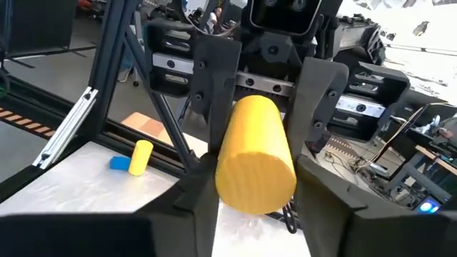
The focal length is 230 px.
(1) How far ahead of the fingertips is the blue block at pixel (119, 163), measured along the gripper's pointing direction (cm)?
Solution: 26.8 centimetres
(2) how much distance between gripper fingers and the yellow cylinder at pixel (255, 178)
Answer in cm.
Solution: 2.5 centimetres
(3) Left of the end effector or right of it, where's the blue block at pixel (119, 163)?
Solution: left
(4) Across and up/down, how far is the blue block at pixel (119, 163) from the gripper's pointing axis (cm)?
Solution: 20.5 centimetres to the left, then 14.9 centimetres down
